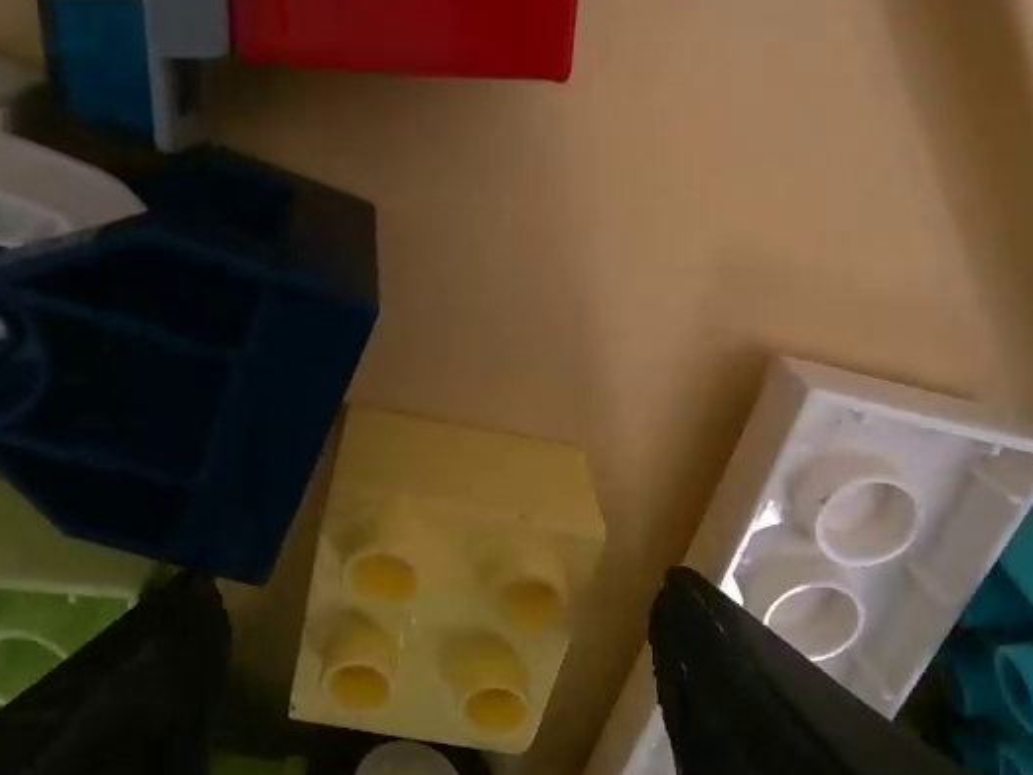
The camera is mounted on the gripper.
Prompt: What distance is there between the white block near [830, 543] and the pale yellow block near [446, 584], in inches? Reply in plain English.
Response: The segment joining the white block near [830, 543] and the pale yellow block near [446, 584] has a length of 2 inches.

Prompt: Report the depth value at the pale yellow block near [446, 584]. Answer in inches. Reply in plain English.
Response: The pale yellow block near [446, 584] lies at roughly 4 inches from the camera.

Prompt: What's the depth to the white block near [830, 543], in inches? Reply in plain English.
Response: The z-distance from the camera to the white block near [830, 543] is 4 inches.

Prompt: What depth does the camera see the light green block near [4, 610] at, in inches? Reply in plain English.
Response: The depth of the light green block near [4, 610] is 3 inches.

